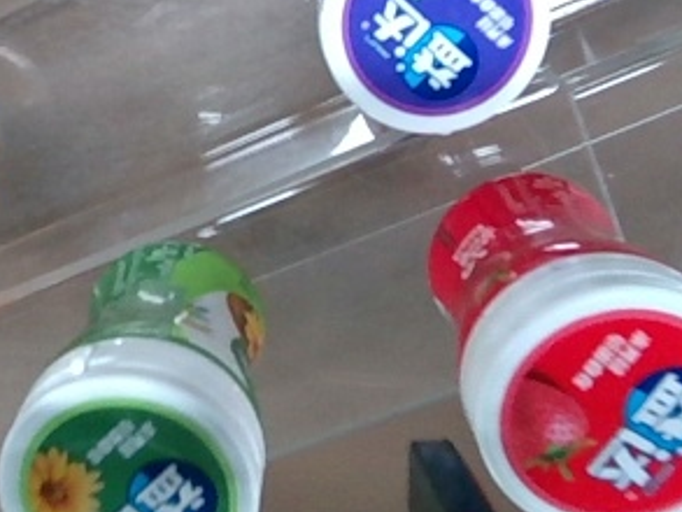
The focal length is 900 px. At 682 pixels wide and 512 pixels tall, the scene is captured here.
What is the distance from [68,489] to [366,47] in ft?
0.400

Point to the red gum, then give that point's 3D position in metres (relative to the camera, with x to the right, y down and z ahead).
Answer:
[597, 364], at (0.047, 0.020, 0.181)

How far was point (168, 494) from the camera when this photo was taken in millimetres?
188

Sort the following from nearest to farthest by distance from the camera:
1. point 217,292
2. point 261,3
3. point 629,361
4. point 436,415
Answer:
point 629,361, point 217,292, point 261,3, point 436,415

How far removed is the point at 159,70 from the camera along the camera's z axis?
384mm

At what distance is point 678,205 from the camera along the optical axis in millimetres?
414

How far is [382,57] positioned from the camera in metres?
0.219

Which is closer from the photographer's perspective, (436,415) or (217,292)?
(217,292)

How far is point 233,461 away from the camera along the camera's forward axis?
0.613 feet

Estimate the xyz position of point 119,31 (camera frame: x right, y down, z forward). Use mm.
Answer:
(-97, -98, 377)

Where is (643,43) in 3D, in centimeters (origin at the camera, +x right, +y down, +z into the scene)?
(12.6, -9.0, 38.8)

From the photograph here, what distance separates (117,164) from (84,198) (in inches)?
0.92

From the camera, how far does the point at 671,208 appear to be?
415 mm

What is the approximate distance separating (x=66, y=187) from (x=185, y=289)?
194 millimetres

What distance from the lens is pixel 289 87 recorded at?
38.9 cm

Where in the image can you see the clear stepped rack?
(224,178)

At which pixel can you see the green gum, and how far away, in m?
[136,452], 0.184 m

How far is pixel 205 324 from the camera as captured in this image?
8.58 inches

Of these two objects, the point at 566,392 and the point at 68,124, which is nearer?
the point at 566,392

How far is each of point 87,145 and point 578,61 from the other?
0.713 feet
